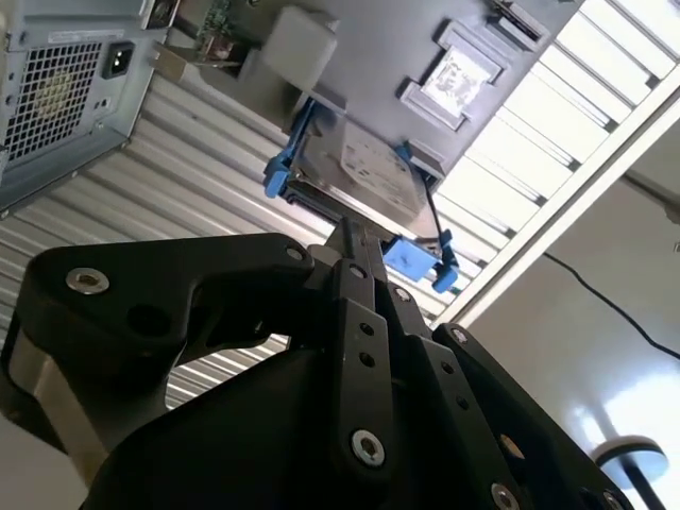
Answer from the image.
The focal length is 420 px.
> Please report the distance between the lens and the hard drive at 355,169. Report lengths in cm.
25.5 cm.
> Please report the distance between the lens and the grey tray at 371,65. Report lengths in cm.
31.8 cm.
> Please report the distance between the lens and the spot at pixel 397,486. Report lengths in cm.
6.6 cm.
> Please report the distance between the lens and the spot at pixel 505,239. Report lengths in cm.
40.0 cm.
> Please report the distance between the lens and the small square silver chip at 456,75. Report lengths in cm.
31.0 cm.
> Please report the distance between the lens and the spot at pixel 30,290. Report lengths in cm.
6.6 cm.
